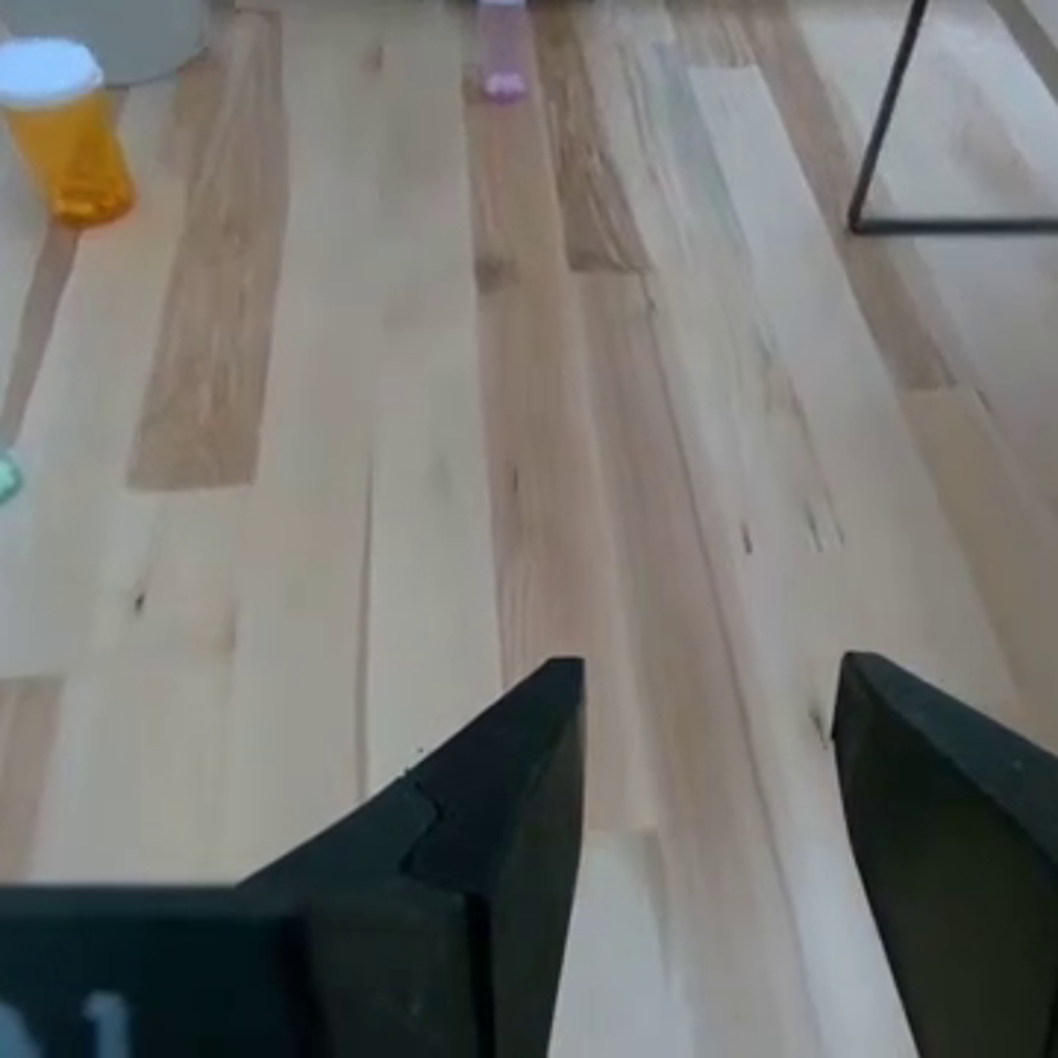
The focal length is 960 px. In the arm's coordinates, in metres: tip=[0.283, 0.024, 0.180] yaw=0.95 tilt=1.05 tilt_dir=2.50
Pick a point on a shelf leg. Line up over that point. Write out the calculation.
Shelf leg: pixel (965, 224)
Where the gripper would land: (640, 1053)
Gap right in the picture: about 0.169 m
Gap up in the picture: about 0.377 m
Picture right, in the arm's axes = (cos(yaw), sin(yaw)) = (cos(0.95), sin(0.95)) = (0.582, 0.813)
Picture up, in the arm's axes = (-sin(yaw), cos(yaw)) = (-0.813, 0.582)
Move = gap right * picture right + gap up * picture up = 0.169 * (0.582, 0.813) + 0.377 * (-0.813, 0.582) = (-0.208, 0.357) m
Target = tip + move = (0.283, 0.024) + (-0.208, 0.357) = (0.075, 0.381) m
Length of the move = sqrt((-0.208)^2 + 0.357^2) = 0.413 m
Lined up to begin with (within 0.02 m)? 0.413 >= 0.02, so no
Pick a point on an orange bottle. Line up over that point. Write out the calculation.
Orange bottle: pixel (54, 133)
Where the gripper would land: (640, 1053)
Gap right in the picture: about -0.248 m
Gap up in the picture: about 0.330 m
Picture right, in the arm's axes = (cos(yaw), sin(yaw)) = (cos(0.95), sin(0.95)) = (0.582, 0.813)
Picture up, in the arm's axes = (-sin(yaw), cos(yaw)) = (-0.813, 0.582)
Move = gap right * picture right + gap up * picture up = -0.248 * (0.582, 0.813) + 0.330 * (-0.813, 0.582) = (-0.413, -0.010) m
Target = tip + move = (0.283, 0.024) + (-0.413, -0.010) = (-0.130, 0.014) m
Length of the move = sqrt((-0.413)^2 + (-0.010)^2) = 0.413 m
Lined up to begin with (within 0.02 m)? 0.413 >= 0.02, so no
